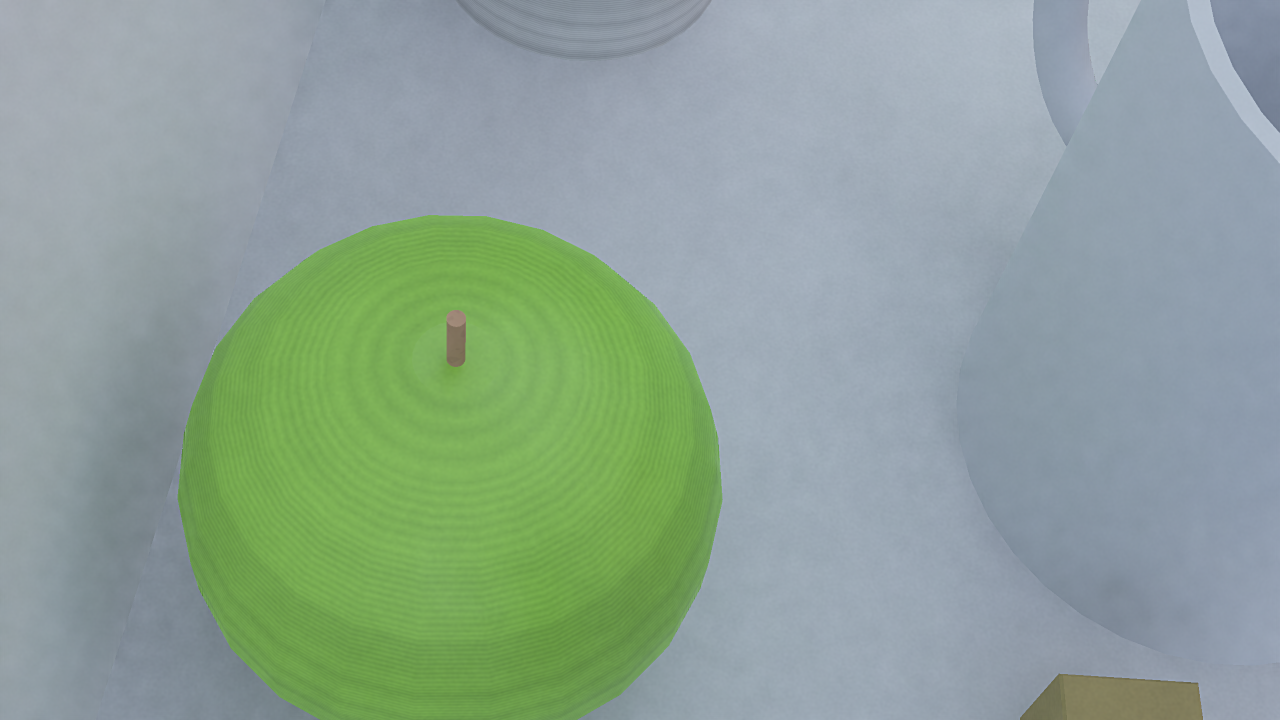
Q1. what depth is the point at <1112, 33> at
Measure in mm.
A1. 368 mm

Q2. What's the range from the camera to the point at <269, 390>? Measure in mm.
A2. 231 mm

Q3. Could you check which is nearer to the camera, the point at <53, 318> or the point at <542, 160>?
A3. The point at <53, 318>

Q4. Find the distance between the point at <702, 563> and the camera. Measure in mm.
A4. 249 mm

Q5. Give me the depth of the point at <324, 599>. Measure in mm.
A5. 225 mm

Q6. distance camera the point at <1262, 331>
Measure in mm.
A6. 225 mm

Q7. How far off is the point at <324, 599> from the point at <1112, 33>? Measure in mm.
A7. 224 mm

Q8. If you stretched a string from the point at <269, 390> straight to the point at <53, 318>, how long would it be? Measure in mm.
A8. 29 mm

